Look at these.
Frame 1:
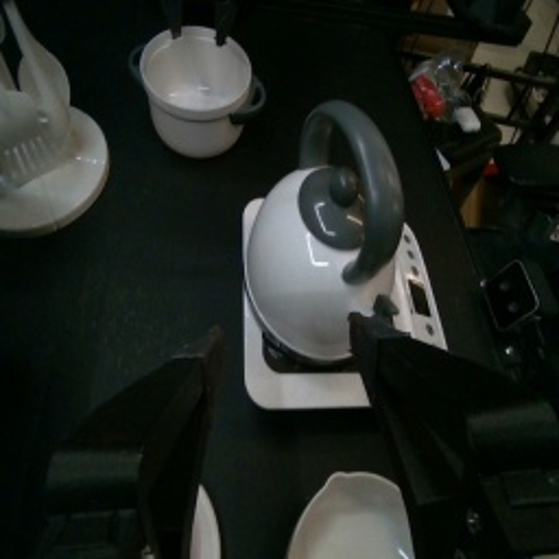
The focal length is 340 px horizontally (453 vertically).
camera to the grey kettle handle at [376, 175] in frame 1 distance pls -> 190 mm
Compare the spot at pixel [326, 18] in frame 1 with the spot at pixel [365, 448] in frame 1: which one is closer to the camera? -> the spot at pixel [365, 448] in frame 1
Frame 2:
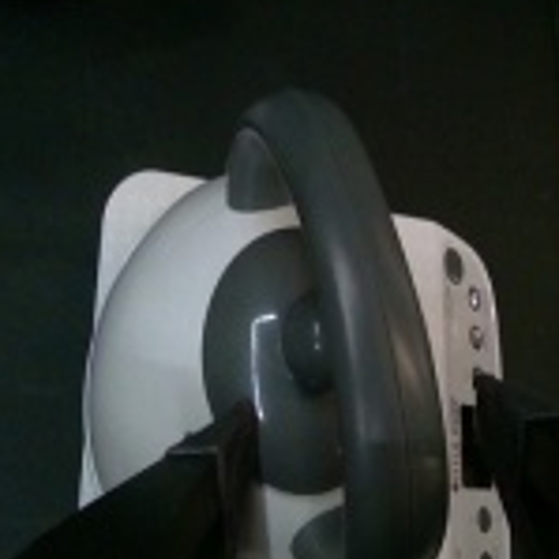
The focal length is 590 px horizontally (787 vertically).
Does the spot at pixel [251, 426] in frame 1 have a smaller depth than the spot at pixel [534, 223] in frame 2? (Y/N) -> Y
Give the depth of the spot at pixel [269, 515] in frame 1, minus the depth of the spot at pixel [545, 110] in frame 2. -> -89 mm
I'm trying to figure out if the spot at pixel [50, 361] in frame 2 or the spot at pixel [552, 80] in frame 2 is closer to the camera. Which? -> the spot at pixel [50, 361] in frame 2
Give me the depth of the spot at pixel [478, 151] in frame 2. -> 318 mm
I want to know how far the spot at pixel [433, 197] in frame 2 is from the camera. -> 306 mm
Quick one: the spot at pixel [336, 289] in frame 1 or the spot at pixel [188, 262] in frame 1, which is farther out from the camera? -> the spot at pixel [188, 262] in frame 1
